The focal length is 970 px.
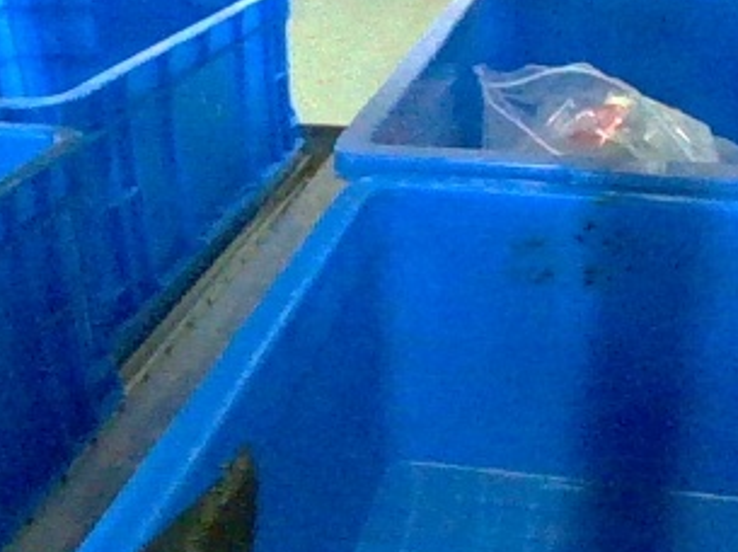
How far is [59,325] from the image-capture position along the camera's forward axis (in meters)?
0.508

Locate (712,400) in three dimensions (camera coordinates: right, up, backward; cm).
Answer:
(16.1, -5.9, -44.5)

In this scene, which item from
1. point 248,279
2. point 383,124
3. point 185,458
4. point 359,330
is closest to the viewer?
point 185,458

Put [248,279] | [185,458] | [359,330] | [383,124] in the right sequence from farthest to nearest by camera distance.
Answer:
[248,279], [383,124], [359,330], [185,458]

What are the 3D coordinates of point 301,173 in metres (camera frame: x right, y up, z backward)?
(-0.060, 0.093, -0.888)

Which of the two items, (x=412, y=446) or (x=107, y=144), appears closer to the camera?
(x=412, y=446)

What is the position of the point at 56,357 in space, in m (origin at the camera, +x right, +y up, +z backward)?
(-0.160, -0.042, -0.508)

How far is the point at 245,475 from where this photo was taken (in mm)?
102

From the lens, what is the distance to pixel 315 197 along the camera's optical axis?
2.567 ft

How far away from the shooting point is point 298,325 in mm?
347

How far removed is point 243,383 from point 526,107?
0.450m

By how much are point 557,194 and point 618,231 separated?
3.1 centimetres

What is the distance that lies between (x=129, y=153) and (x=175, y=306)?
0.113m

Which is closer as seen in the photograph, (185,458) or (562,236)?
(185,458)

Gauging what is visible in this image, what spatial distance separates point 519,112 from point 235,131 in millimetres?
240

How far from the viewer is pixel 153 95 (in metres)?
0.654

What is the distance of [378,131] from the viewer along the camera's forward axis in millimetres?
493

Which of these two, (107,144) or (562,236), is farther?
(107,144)

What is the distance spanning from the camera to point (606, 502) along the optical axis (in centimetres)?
46.3

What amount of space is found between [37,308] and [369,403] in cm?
17.4

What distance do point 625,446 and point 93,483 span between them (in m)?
0.271

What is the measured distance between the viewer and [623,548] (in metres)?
0.438

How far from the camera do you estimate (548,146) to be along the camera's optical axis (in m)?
0.651
